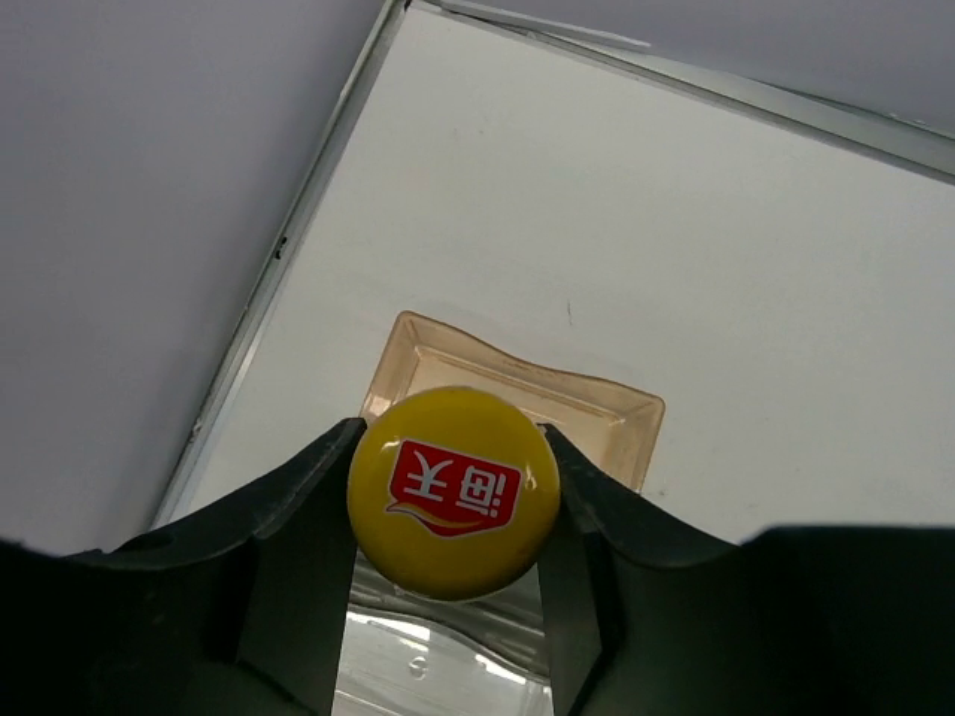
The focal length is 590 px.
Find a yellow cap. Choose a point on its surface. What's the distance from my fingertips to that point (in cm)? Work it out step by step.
Where the fingertips would meet: pixel (449, 433), depth: about 14.9 cm
Yellow cap: pixel (452, 478), depth: about 9.9 cm
Ahead = object depth - fingertip depth = 9.9 - 14.9 = -5.0 cm
Right of the fingertips: about 0.2 cm
Down from the fingertips: about 0.2 cm
Total distance = sqrt(ahead^2 + right^2 + down^2) = sqrt((-5.0)^2 + 0.2^2 + 0.2^2) = 5.0 cm
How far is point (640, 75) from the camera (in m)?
0.450
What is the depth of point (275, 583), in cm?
8.0
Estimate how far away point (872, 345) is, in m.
0.398
